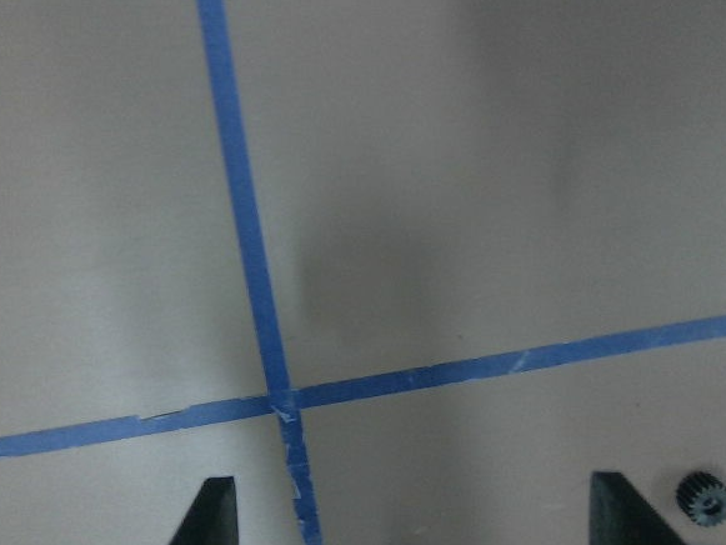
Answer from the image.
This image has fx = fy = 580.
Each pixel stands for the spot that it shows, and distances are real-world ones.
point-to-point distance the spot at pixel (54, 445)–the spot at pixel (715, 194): 30.4 centimetres
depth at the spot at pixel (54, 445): 25.3 centimetres
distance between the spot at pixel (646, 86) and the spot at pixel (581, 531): 20.0 centimetres
